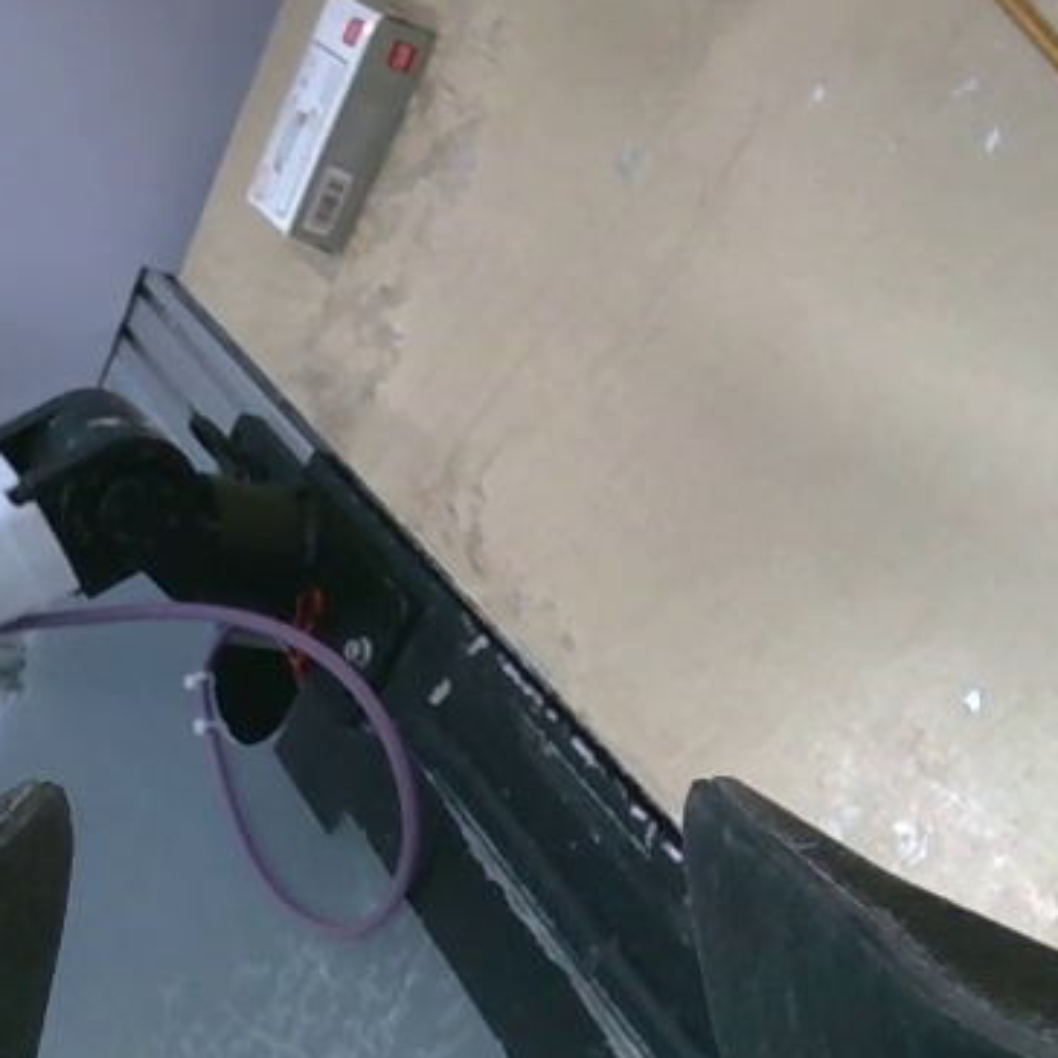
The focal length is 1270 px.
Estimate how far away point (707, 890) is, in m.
0.14
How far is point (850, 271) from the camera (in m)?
0.40
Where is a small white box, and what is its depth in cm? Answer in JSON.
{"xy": [370, 50], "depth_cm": 58.7}
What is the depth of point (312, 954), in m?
0.59
